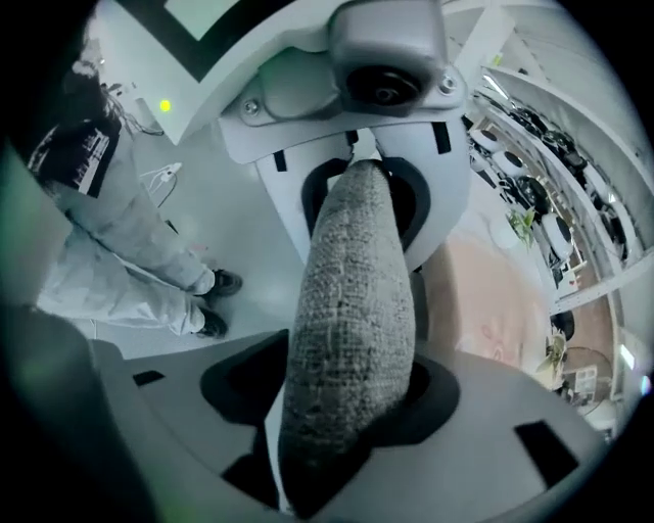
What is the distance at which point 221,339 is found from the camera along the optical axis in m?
0.631

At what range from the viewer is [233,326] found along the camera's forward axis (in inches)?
26.69

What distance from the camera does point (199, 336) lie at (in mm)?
582

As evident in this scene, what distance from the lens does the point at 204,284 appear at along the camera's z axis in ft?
1.863

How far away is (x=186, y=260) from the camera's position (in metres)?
0.496
